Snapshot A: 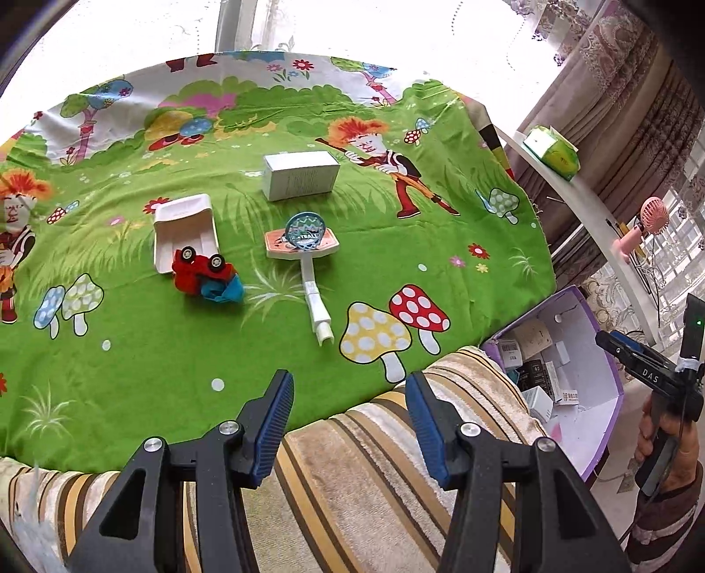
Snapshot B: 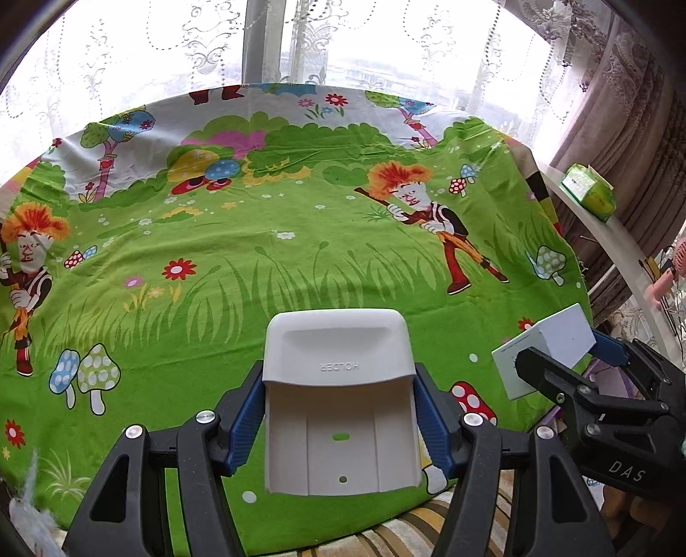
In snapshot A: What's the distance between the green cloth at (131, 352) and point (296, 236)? 172 mm
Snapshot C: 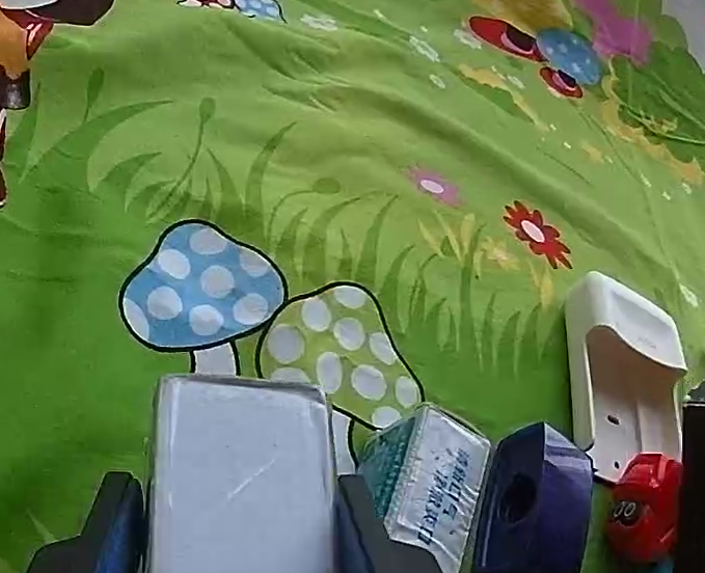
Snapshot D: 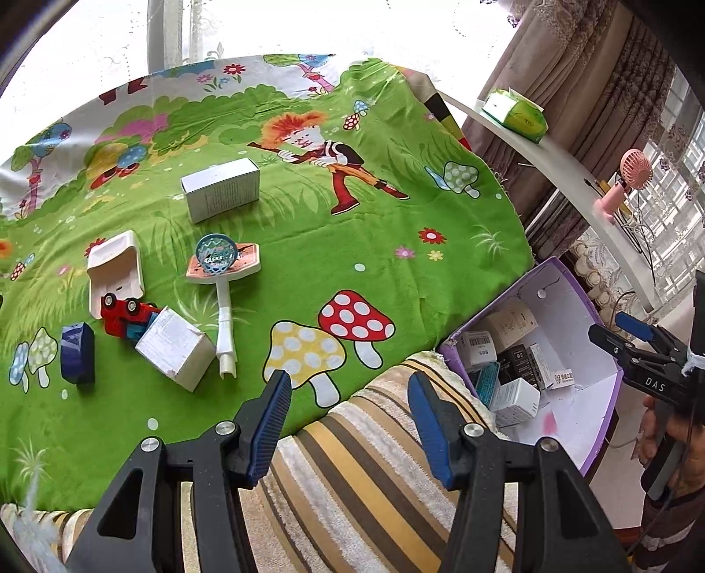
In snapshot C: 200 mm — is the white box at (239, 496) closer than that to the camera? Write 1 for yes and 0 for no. 1
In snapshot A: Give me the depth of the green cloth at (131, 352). 166 mm
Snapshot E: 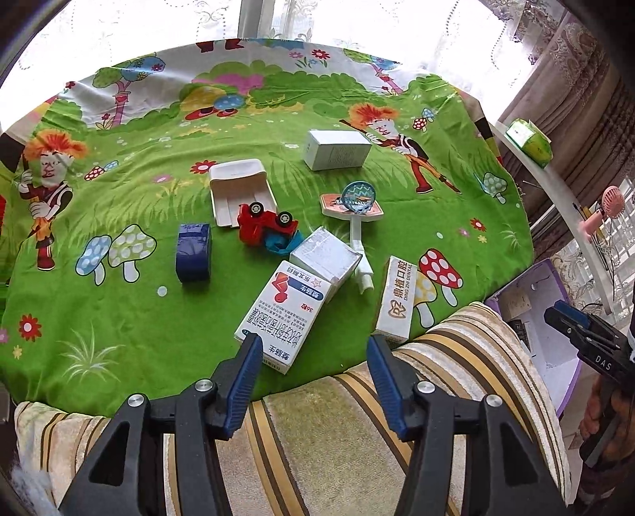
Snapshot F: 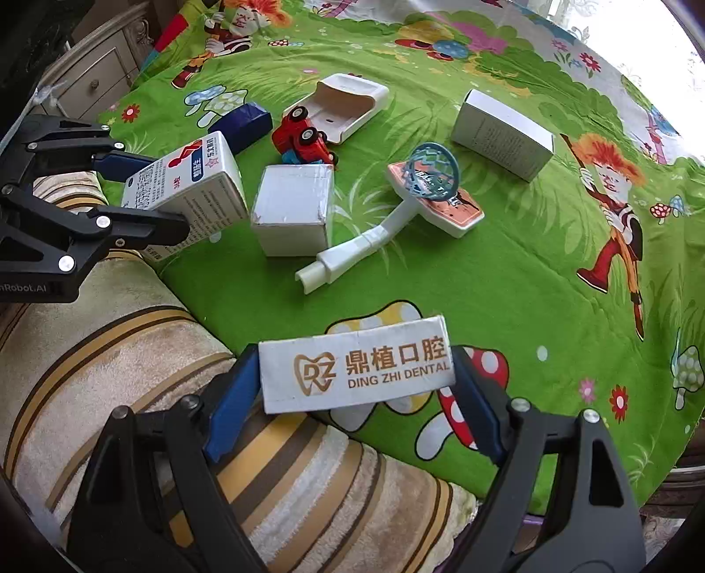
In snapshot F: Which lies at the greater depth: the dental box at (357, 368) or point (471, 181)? point (471, 181)
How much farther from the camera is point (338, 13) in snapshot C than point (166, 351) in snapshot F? 229 mm
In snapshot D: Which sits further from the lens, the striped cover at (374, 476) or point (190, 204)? point (190, 204)
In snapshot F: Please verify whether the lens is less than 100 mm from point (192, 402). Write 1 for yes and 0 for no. 1
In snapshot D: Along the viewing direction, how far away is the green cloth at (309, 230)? 273 mm
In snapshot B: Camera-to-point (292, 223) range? 308 mm
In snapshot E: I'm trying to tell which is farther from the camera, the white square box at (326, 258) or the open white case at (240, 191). the open white case
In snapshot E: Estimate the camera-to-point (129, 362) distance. 148 mm
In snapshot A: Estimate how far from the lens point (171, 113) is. 302 mm
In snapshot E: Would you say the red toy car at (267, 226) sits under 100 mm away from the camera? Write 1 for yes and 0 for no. 0
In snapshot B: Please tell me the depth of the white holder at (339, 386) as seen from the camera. 97 mm
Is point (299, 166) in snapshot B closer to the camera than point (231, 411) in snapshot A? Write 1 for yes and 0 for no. 0
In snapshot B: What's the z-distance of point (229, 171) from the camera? 356 mm
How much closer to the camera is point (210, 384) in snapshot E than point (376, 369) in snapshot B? 23 mm
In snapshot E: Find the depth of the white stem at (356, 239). 240 mm
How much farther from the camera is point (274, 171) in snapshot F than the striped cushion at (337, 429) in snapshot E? 29 mm
